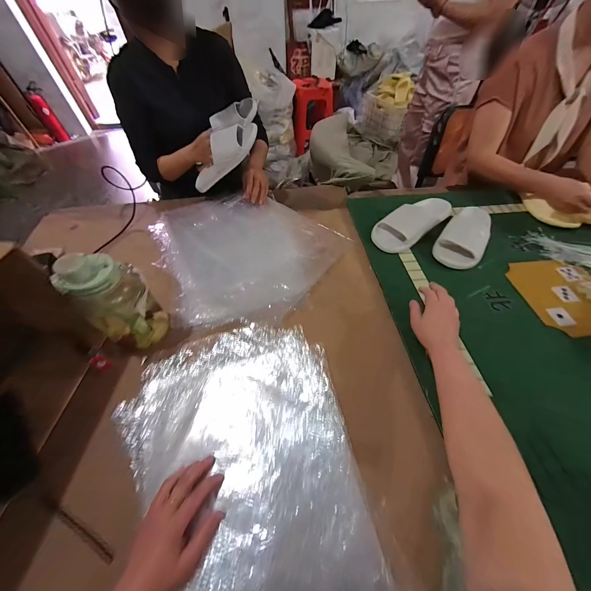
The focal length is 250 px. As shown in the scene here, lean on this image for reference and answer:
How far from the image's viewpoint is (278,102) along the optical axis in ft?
6.330

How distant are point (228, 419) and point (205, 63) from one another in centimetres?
95.4

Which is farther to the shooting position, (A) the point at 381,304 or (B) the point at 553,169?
(B) the point at 553,169

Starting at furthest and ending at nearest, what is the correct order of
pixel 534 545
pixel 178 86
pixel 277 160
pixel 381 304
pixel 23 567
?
1. pixel 277 160
2. pixel 178 86
3. pixel 381 304
4. pixel 23 567
5. pixel 534 545

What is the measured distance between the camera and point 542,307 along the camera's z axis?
1.883 ft

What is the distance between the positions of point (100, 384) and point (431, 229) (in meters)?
0.852

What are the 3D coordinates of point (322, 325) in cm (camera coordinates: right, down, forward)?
(6.0, 6.6, 54.6)

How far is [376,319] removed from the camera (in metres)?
0.556

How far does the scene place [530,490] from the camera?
0.839ft

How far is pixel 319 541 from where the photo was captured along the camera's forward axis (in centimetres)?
34.1

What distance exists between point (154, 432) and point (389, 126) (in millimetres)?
2715

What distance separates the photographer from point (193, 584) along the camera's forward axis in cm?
31.5

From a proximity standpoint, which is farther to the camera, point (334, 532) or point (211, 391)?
point (211, 391)

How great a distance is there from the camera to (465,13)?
1087 mm

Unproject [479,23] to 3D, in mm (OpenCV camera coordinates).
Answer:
(808, -1192, 1096)

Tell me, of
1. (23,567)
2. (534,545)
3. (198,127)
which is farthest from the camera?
(198,127)

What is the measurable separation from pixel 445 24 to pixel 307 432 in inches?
69.29

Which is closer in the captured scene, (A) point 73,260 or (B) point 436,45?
(A) point 73,260

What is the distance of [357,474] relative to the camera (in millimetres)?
385

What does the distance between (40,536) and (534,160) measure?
5.019 ft

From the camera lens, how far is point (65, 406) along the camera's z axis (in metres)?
0.447

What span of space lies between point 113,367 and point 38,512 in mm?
212

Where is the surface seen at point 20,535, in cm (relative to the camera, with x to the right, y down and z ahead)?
(-38.2, 33.3, 34.6)
